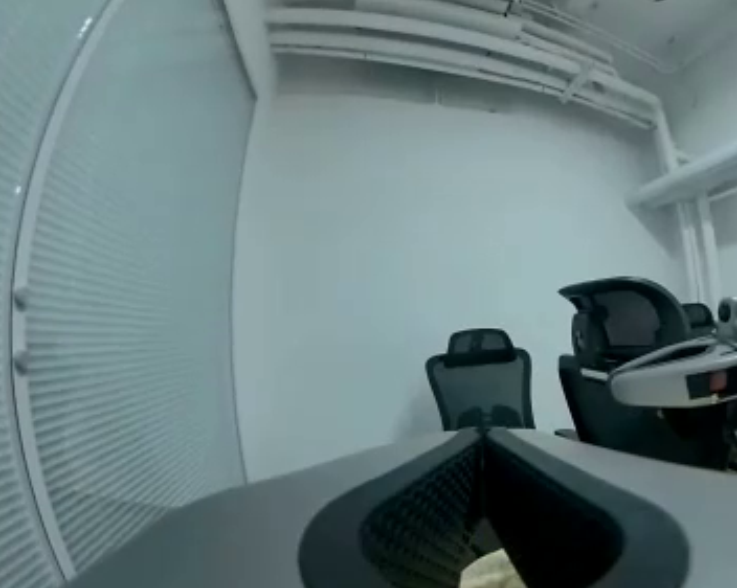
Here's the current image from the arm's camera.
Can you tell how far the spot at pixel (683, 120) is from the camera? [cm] 139.8 cm
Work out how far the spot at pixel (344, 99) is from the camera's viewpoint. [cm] 183.6 cm
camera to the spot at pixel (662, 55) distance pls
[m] 1.424 m
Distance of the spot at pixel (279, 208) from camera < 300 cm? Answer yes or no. yes
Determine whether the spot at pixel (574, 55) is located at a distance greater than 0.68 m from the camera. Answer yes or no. yes
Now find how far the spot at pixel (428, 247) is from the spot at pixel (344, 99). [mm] 1086 mm
